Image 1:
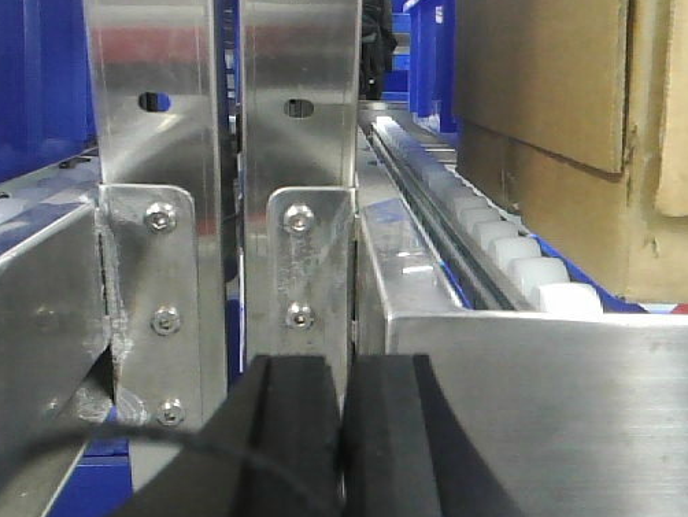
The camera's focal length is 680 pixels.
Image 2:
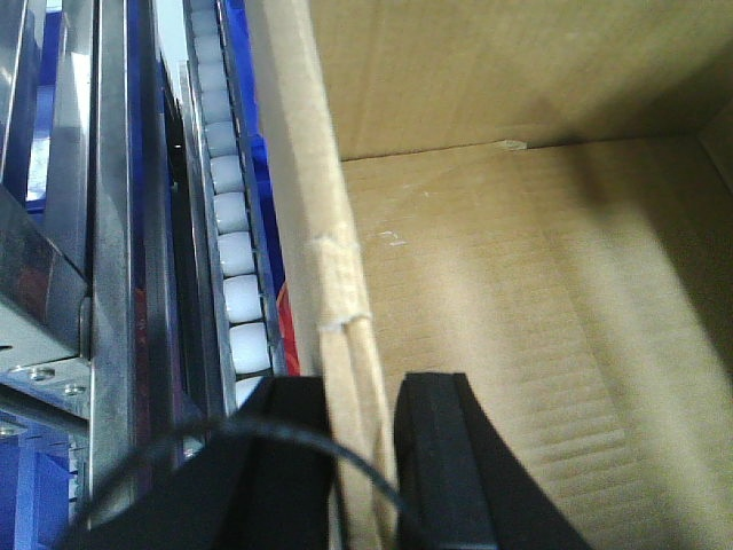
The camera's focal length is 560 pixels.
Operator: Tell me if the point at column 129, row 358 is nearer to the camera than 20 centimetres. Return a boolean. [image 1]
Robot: False
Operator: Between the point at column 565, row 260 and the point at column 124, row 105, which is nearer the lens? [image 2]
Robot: point at column 565, row 260
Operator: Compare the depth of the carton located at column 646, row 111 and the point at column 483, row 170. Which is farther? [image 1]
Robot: point at column 483, row 170
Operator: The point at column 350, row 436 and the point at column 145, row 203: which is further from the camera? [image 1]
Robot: point at column 145, row 203
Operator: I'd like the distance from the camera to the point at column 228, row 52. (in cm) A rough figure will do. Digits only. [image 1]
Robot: 30
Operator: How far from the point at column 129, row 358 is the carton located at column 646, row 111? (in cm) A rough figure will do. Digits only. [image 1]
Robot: 24
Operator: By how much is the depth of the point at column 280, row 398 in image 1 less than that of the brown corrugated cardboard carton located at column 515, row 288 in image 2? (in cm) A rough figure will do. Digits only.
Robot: 22
